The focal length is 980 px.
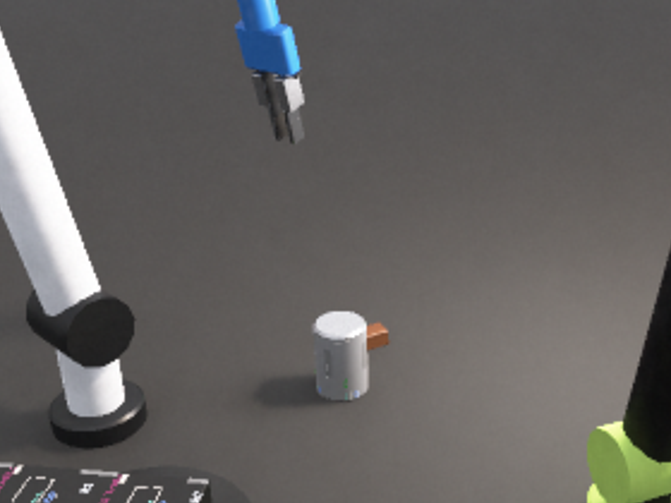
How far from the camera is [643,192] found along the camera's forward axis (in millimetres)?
2016

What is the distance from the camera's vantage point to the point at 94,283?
49.72 inches

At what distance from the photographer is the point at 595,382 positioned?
1.40 m

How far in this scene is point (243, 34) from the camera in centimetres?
135.1

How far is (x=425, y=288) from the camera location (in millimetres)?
1676

